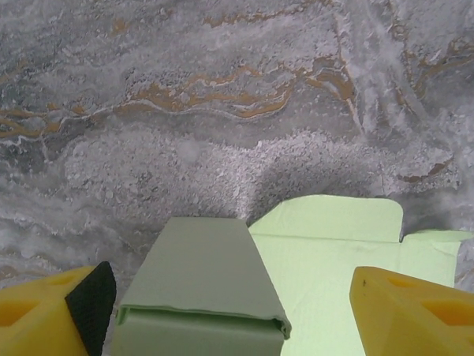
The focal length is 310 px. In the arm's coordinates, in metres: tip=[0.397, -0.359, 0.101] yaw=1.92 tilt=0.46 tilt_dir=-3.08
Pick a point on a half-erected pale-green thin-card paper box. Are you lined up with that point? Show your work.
Half-erected pale-green thin-card paper box: at (201, 297)
Spot straight below the gripper: (229, 283)
Gap right in the image ≈ -0.009 m
Gap up in the image ≈ 0.001 m
Image right, in the arm's axes = (cos(yaw), sin(yaw)) = (cos(1.92), sin(1.92)) = (-0.342, 0.940)
Image up, in the arm's axes = (-sin(yaw), cos(yaw)) = (-0.940, -0.342)
Move = gap right * image right + gap up * image up = -0.009 * (-0.342, 0.940) + 0.001 * (-0.940, -0.342) = (0.002, -0.009) m
Goal = tip + move = (0.397, -0.359) + (0.002, -0.009) = (0.399, -0.368) m
Distance to move = sqrt(0.002^2 + (-0.009)^2) = 0.009 m
Lined up (within 0.02 m)? 0.009 < 0.02, so yes
